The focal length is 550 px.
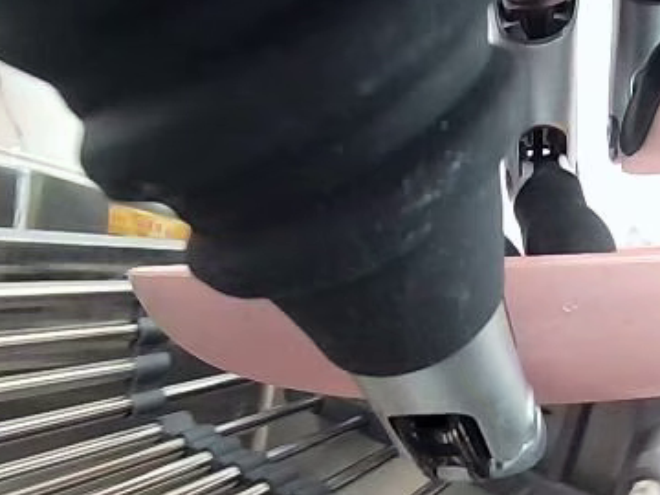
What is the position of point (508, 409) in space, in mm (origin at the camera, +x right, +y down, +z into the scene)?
(29, 26, 83)

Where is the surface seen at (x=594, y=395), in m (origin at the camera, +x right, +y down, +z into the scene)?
(0.060, 0.033, 0.118)

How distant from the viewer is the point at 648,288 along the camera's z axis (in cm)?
10.0

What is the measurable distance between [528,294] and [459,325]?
1.65 inches

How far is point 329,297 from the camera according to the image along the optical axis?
6.2 centimetres

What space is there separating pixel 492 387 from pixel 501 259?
21 mm

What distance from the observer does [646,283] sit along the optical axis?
10.0 centimetres

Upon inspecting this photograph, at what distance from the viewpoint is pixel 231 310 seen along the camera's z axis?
0.416 feet

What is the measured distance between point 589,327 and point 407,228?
71 mm

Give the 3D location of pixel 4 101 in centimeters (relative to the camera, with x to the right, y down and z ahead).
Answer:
(-41.5, -18.3, 79.3)

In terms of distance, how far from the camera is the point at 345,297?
62 millimetres

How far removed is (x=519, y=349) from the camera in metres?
0.113

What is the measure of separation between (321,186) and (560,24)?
4.94 inches

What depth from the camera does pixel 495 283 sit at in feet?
0.230

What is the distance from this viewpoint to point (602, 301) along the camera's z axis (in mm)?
104

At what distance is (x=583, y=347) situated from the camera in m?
0.110

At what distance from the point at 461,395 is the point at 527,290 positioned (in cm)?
3.5

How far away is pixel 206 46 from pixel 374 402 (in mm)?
54
